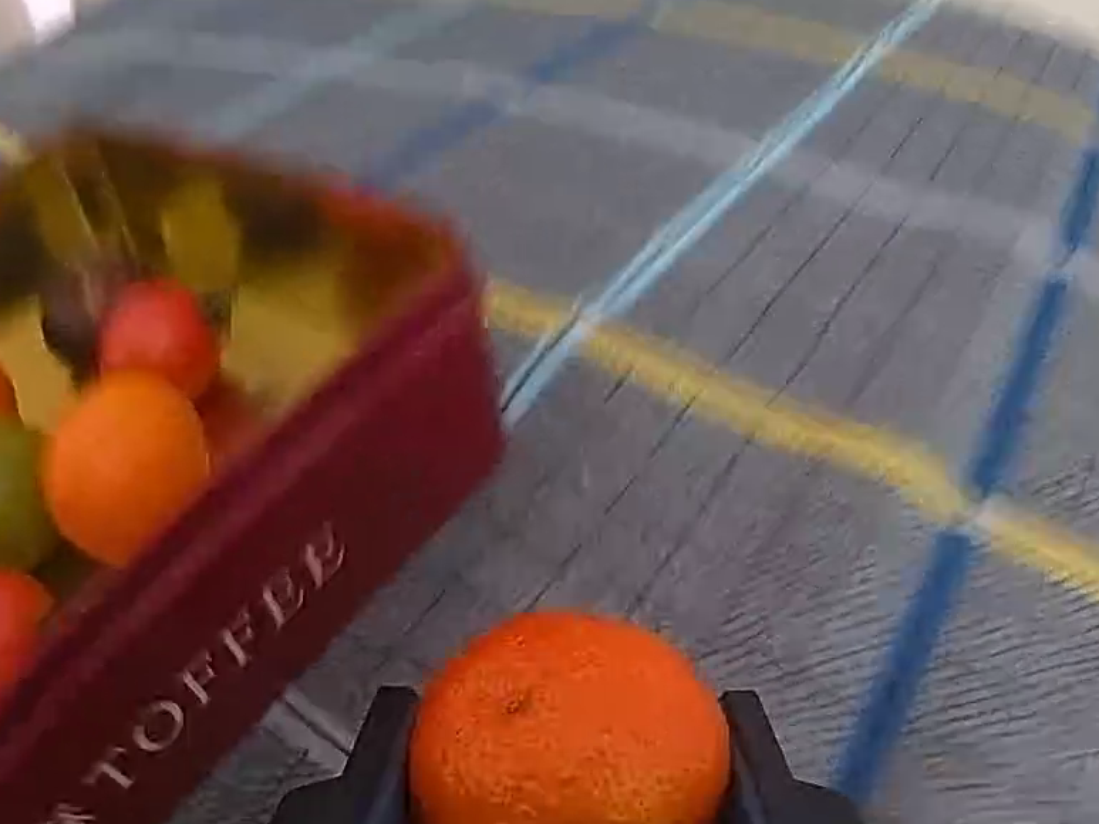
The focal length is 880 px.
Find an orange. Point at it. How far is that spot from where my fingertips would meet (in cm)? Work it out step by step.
Where the fingertips would meet: at (569, 724), depth ~ 12.9 cm
Orange: at (570, 749), depth ~ 9.5 cm
Ahead = object depth - fingertip depth = 9.5 - 12.9 = -3.4 cm
Right of the fingertips ~ 0.0 cm
Down from the fingertips ~ -0.7 cm
Distance = sqrt(ahead**2 + right**2 + down**2) = sqrt((-3.4)**2 + 0.0**2 + (-0.7)**2) = 3.5 cm
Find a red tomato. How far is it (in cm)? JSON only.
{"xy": [159, 333], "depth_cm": 18.7}
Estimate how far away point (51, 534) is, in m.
0.167
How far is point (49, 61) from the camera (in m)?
0.439
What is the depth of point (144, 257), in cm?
25.8
